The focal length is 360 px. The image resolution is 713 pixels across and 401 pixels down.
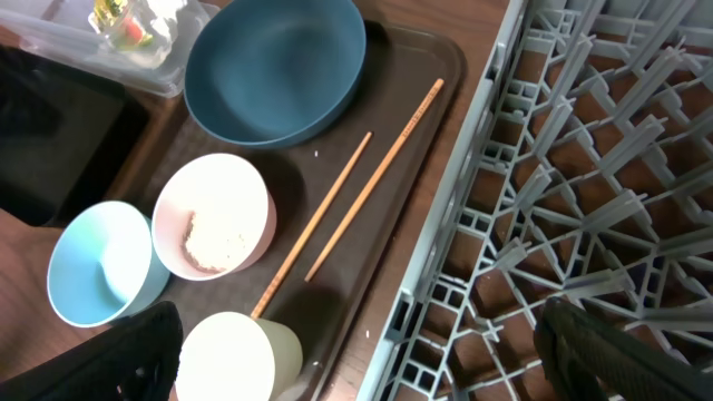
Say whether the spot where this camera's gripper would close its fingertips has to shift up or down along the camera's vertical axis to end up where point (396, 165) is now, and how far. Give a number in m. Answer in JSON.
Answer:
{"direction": "up", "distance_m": 0.067}

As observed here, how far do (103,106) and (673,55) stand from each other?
58.7 centimetres

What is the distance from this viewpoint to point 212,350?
0.809ft

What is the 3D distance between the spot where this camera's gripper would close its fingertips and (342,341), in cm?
23.3

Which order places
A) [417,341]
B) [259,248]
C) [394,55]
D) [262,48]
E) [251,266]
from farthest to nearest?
1. [262,48]
2. [394,55]
3. [251,266]
4. [259,248]
5. [417,341]

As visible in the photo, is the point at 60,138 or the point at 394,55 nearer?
the point at 394,55

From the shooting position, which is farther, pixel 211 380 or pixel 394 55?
pixel 394 55

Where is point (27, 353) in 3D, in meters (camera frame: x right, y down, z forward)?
(-0.348, 0.166, 0.383)

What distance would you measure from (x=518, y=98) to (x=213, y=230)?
0.318 m

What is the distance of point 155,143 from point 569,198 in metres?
0.443

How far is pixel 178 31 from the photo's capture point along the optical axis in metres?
0.450

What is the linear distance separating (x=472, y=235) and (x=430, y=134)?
0.108 meters

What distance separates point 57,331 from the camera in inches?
15.10

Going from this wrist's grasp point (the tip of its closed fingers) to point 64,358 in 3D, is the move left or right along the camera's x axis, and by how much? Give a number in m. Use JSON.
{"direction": "left", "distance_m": 0.051}

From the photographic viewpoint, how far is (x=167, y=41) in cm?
44.0

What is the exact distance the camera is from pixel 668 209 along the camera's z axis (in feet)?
0.939

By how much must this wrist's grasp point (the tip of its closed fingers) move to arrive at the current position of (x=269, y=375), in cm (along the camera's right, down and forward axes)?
(-5.5, 8.2, 14.2)

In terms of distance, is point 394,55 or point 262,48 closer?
point 394,55

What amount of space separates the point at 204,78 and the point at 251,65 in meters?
0.057

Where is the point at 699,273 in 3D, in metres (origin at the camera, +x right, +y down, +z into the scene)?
(0.255, 0.055, 0.264)

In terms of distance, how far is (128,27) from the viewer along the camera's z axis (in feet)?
1.458

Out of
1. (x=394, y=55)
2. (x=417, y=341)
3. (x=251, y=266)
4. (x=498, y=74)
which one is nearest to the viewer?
(x=498, y=74)

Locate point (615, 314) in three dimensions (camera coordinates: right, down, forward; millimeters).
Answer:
(197, 87, 269)

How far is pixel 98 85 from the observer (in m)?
0.467

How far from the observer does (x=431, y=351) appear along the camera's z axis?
0.290 metres

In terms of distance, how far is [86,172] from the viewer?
1.295 feet

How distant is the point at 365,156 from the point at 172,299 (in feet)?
0.796
